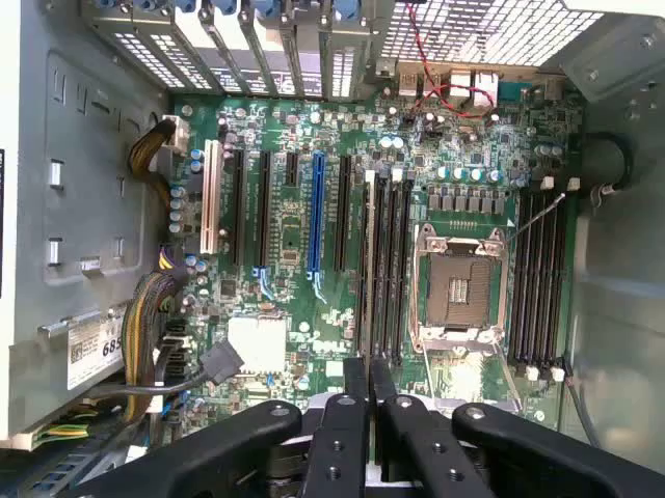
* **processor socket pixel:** x=457, y=279
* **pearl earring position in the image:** Not in the image.
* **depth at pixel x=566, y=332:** 32.6 cm.
